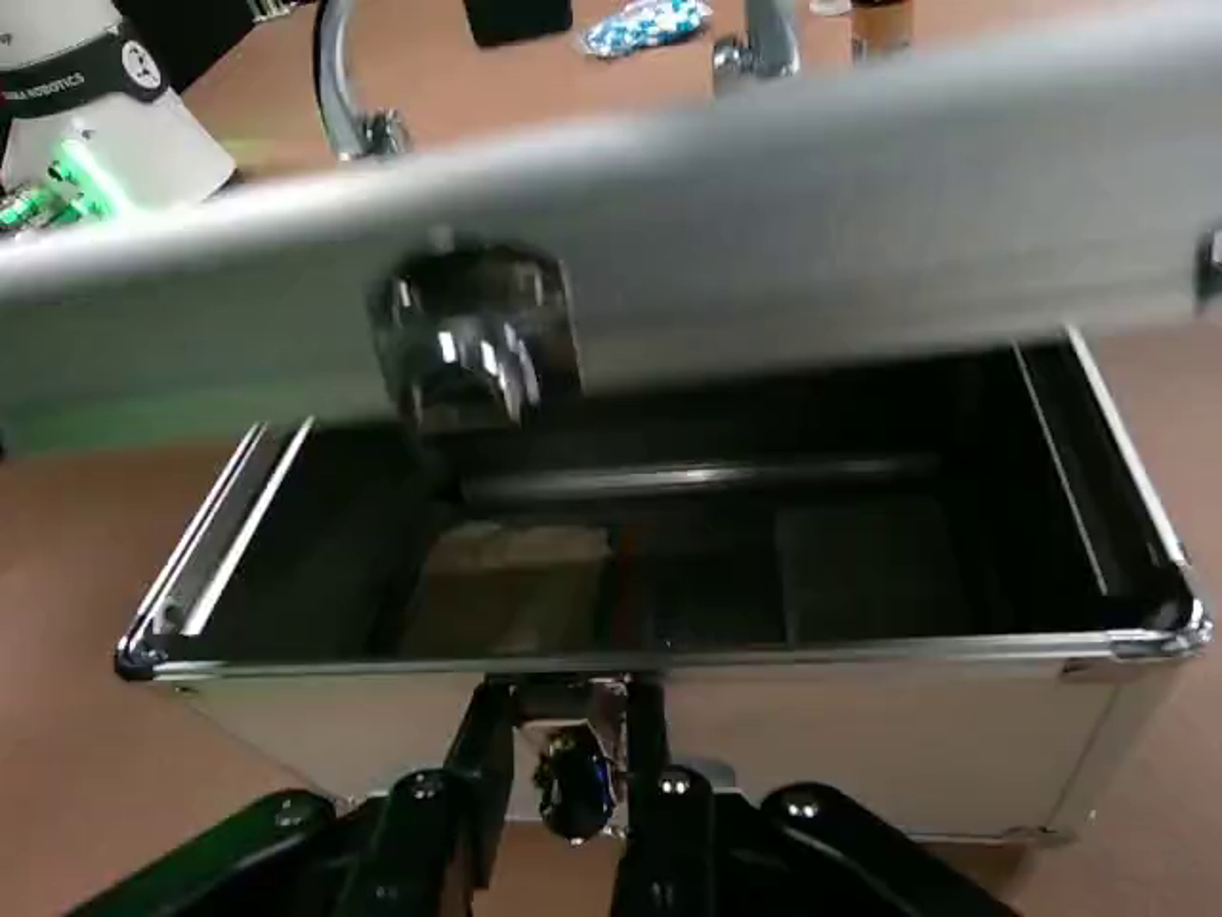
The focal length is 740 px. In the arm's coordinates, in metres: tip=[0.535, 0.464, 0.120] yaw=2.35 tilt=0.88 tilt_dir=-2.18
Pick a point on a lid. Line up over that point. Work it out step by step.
Lid: at (631, 213)
Where the gripper would land: (573, 720)
Offset right in the picture ≈ 0.032 m
Offset up in the picture ≈ 0.048 m
Picture right, in the arm's axes = (cos(yaw), sin(yaw)) = (cos(2.35), sin(2.35)) = (-0.703, 0.711)
Picture up, in the arm's axes = (-sin(yaw), cos(yaw)) = (-0.711, -0.703)
Move = offset right · picture right + offset up · picture up = 0.032 · (-0.703, 0.711) + 0.048 · (-0.711, -0.703) = (-0.057, -0.011) m
Target = tip + move = (0.535, 0.464) + (-0.057, -0.011) = (0.478, 0.453) m
Distance to move = √((-0.057)² + (-0.011)²) = 0.058 m
Lined up before moving (within 0.02 m)? 0.058 ≥ 0.02, so no
